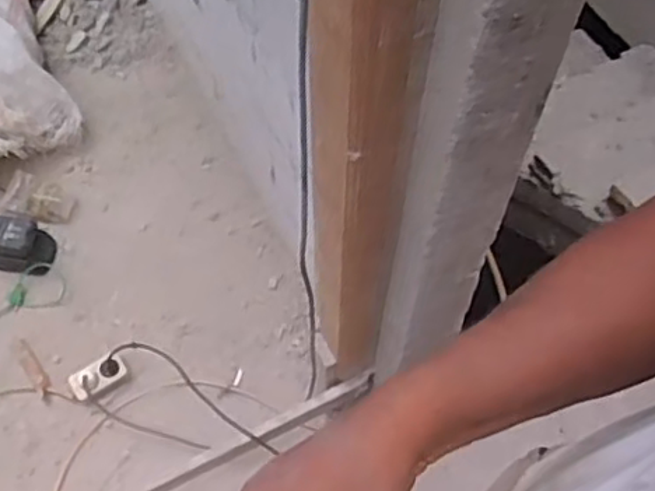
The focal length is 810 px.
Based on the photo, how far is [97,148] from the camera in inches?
68.91

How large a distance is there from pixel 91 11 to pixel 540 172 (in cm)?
125.8

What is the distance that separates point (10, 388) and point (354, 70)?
3.646 ft

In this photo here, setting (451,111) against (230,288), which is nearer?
(451,111)

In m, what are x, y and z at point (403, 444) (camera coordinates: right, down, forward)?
(0.039, 0.101, 0.408)

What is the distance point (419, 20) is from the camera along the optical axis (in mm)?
646

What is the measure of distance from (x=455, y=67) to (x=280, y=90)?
1.805ft

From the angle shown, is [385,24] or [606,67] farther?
[606,67]

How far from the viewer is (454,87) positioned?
26.13 inches

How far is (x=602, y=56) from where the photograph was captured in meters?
2.691

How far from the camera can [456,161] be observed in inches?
28.82

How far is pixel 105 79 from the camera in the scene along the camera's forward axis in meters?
1.843

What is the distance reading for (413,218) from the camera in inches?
33.92

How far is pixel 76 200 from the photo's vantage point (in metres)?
1.684

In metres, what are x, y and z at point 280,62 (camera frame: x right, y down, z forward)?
(-0.064, -0.251, 1.109)

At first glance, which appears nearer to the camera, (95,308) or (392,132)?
(392,132)

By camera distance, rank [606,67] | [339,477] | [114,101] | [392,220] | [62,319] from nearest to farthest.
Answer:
1. [339,477]
2. [392,220]
3. [62,319]
4. [114,101]
5. [606,67]

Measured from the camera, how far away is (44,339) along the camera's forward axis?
5.123ft

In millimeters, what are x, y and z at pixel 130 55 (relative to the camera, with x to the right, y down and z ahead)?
(-456, -441, 1883)

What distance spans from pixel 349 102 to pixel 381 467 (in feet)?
1.293

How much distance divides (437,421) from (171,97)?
1.566 meters

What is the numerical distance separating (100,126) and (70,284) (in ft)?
1.225

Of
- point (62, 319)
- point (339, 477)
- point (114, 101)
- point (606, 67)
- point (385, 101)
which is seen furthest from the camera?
point (606, 67)
